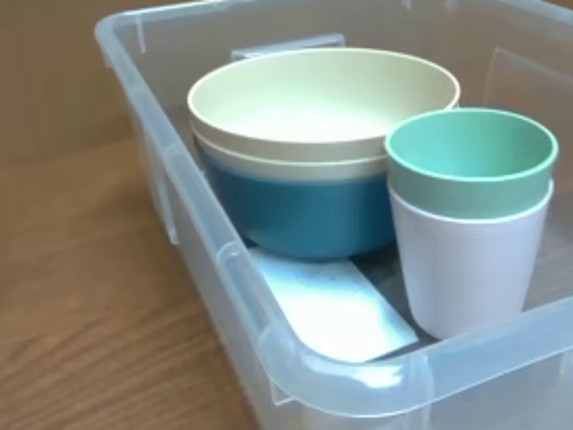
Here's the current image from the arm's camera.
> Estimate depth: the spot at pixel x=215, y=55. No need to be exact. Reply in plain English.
49 cm, roughly.
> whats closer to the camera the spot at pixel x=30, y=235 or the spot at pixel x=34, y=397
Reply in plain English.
I'd say the spot at pixel x=34, y=397.
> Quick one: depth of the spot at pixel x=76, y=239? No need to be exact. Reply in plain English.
It's roughly 48 cm from the lens.
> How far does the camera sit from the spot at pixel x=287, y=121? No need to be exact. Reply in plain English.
It's roughly 46 cm from the lens.
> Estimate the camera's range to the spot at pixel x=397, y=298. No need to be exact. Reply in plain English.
Looks like 39 cm.
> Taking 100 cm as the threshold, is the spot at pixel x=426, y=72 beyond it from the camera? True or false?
false
